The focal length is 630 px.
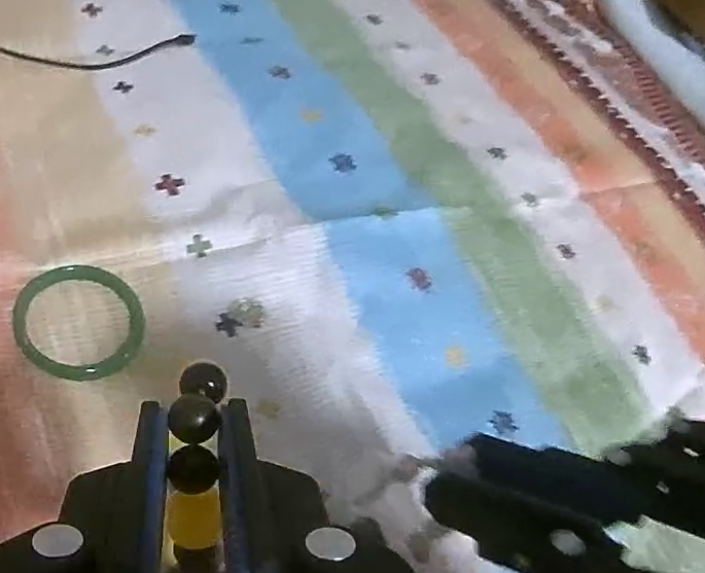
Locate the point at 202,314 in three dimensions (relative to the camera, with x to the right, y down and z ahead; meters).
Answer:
(-0.086, 0.016, 0.358)

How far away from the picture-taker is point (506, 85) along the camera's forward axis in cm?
70.7

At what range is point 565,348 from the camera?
46.7 cm

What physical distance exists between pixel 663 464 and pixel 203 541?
12.8cm

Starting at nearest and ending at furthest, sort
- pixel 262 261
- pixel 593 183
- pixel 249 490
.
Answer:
pixel 249 490 → pixel 262 261 → pixel 593 183

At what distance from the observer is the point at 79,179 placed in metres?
0.382

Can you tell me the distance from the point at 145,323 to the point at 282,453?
10.5 cm

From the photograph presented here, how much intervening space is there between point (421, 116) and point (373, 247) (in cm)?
20.1

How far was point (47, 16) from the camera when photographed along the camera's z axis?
472 mm

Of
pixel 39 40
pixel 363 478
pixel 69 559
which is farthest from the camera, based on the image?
pixel 39 40

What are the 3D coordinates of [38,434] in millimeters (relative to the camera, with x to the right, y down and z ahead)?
(-150, 75, 275)

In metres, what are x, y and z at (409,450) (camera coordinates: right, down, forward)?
(0.035, 0.092, 0.355)

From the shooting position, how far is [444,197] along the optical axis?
1.679 feet

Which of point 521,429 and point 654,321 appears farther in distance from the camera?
point 654,321

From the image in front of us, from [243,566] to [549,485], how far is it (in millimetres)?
116

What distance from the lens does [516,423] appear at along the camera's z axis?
15.76 inches

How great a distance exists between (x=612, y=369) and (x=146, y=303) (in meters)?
0.357

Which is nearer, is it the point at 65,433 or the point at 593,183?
the point at 65,433

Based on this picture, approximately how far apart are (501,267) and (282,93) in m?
0.231

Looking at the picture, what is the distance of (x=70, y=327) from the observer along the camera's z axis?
318 millimetres

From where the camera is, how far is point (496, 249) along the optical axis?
50.2 centimetres

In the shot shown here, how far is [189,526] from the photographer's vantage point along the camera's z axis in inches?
4.27

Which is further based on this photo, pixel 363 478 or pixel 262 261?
pixel 262 261
